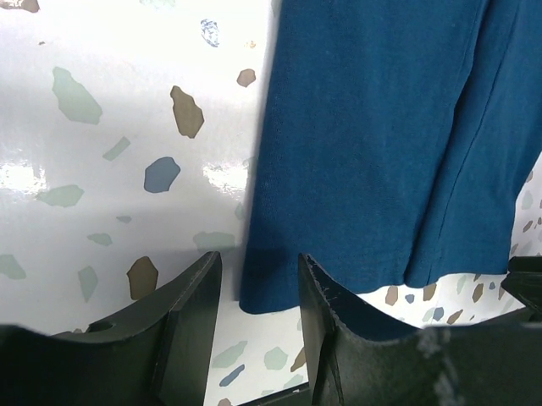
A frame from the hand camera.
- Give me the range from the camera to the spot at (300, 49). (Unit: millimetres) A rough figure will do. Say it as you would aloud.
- one hundred thirty-six millimetres
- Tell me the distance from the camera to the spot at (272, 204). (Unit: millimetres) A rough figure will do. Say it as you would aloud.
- one hundred fifty-two millimetres
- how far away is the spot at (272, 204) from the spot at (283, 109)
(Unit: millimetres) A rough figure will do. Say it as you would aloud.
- forty-two millimetres
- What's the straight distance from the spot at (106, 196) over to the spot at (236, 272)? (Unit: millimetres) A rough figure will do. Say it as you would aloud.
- sixty-eight millimetres
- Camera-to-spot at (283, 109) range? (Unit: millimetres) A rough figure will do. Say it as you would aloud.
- one hundred forty-one millimetres
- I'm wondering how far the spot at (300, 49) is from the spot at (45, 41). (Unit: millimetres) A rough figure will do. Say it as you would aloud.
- ninety millimetres
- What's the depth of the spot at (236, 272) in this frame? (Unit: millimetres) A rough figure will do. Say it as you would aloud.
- one hundred fifty-nine millimetres
